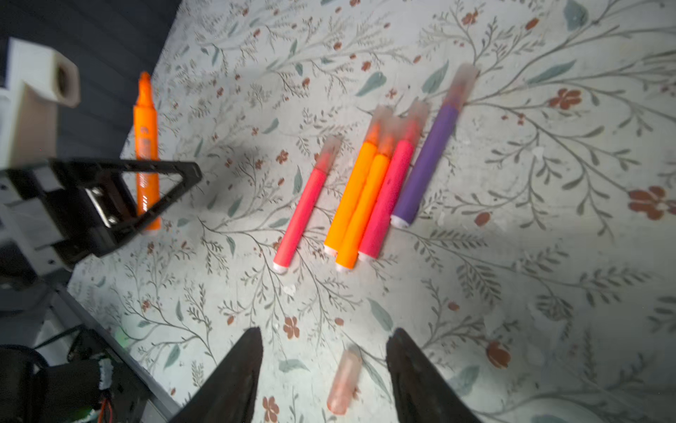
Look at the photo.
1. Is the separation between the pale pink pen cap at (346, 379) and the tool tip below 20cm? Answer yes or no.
Yes
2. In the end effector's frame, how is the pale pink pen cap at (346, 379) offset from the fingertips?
2cm right, then 9cm down, then 4cm forward
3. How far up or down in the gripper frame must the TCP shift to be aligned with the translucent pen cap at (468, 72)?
9cm up
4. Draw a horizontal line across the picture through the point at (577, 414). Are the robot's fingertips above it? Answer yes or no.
Yes
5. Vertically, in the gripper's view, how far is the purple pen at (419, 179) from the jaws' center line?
2cm up
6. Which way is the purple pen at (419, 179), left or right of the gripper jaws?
Right
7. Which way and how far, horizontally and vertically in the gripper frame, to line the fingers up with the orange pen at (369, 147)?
4cm right, then 4cm up
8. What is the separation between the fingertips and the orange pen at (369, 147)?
16cm
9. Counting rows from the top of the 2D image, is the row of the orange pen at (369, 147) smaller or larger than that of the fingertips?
Smaller
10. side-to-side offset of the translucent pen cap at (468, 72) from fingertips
12cm right
